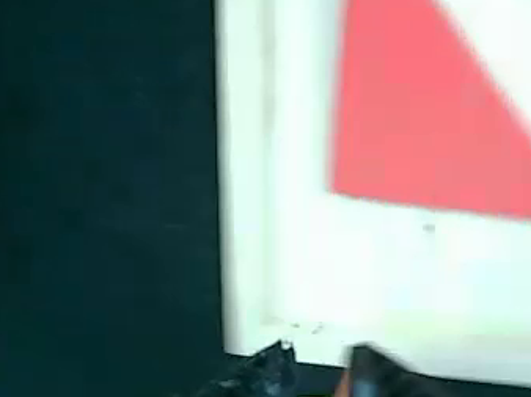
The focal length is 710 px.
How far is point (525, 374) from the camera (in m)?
0.215
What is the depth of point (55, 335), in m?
0.212
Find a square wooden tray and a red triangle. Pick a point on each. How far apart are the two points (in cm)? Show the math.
Square wooden tray: pixel (250, 143), depth: about 18.3 cm
Red triangle: pixel (431, 127), depth: about 17.6 cm
Gap in the image plane: about 4.6 cm
Depth gap = 18.3 - 17.6 = 0.7 cm
Total distance = sqrt(gap in the image plane^2 + depth gap^2) = sqrt(4.6^2 + 0.7^2) = 4.7 cm
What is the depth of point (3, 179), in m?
0.189
